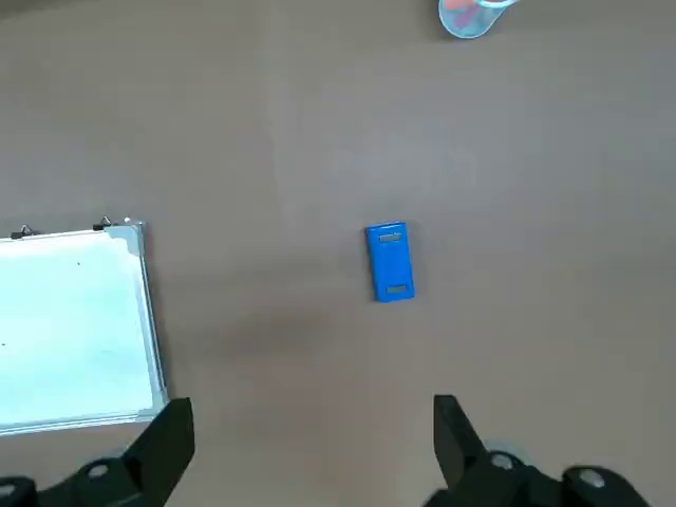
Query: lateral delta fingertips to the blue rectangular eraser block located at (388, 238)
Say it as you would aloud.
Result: Seven centimetres to the right.
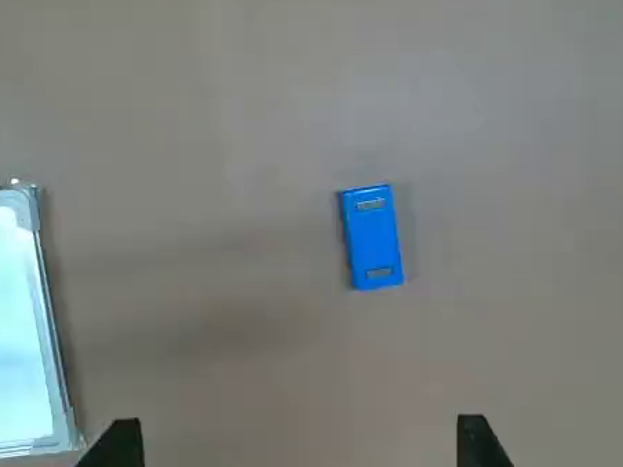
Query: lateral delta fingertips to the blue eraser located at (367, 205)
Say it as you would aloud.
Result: Four centimetres to the right.
